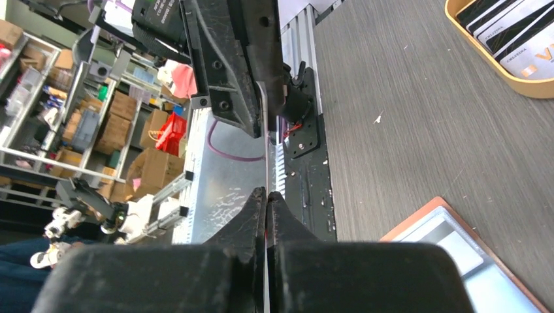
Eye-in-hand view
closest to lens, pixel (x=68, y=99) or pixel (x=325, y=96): pixel (x=325, y=96)
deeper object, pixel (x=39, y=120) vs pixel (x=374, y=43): pixel (x=39, y=120)
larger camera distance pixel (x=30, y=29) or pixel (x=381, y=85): pixel (x=30, y=29)
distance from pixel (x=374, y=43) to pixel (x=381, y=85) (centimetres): 9.6
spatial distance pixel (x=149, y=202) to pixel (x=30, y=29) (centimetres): 382.8
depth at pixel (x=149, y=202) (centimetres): 102.9
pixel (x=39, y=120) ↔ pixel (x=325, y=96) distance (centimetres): 383.8
